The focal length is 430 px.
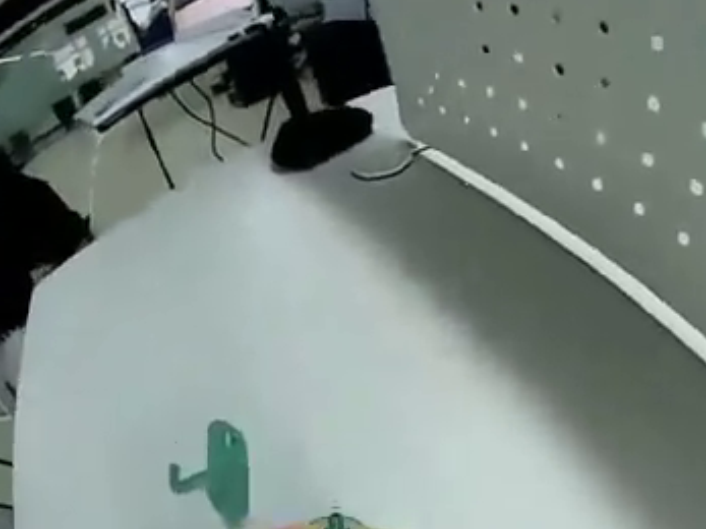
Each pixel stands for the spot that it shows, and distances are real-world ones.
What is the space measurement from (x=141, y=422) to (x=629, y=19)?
0.303 m

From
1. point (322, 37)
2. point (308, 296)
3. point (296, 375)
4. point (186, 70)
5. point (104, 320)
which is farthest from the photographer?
point (322, 37)

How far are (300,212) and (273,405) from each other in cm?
16.4

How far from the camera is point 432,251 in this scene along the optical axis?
0.251 m

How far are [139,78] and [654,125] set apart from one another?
2.043ft

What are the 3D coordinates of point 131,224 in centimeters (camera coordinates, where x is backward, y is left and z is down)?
(-40.4, 22.8, -4.7)

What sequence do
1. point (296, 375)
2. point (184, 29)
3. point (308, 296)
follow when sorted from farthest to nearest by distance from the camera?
point (184, 29) > point (308, 296) > point (296, 375)

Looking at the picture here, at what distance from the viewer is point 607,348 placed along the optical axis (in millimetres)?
173

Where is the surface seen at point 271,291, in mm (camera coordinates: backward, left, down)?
(-261, 50, 16)

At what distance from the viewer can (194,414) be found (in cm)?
20.5

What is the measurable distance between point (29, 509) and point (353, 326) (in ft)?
0.766

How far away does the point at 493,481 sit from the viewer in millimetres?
145

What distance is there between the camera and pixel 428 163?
0.328 metres

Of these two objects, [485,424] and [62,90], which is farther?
[62,90]

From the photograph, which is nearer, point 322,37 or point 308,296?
point 308,296

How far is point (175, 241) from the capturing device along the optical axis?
0.347 meters

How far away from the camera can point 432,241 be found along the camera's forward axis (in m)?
0.258

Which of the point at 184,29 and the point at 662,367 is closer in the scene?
the point at 662,367

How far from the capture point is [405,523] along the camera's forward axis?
140mm

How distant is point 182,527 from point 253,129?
2779 mm

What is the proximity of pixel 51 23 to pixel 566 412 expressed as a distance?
21.943ft

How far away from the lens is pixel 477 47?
0.696ft

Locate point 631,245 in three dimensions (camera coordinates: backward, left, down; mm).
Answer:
(-178, -135, -14)
